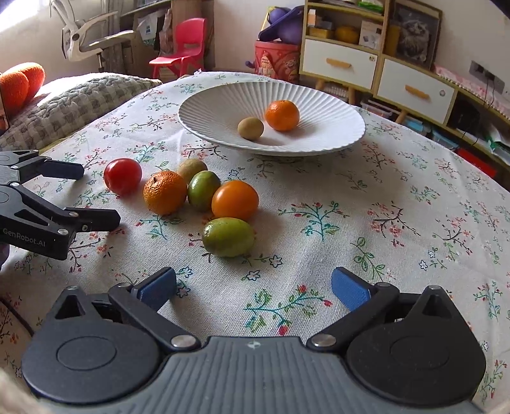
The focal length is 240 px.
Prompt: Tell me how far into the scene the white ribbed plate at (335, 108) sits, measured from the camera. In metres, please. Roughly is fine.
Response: Around 0.27 m

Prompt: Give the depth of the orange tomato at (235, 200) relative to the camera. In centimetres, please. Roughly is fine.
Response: Around 17 cm

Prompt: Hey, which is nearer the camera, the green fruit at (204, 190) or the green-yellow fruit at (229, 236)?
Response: The green-yellow fruit

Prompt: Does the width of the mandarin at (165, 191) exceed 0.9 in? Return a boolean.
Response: True

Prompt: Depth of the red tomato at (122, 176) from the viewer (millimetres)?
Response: Around 185 mm

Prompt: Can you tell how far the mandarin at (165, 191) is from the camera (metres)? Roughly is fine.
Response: Around 0.17 m

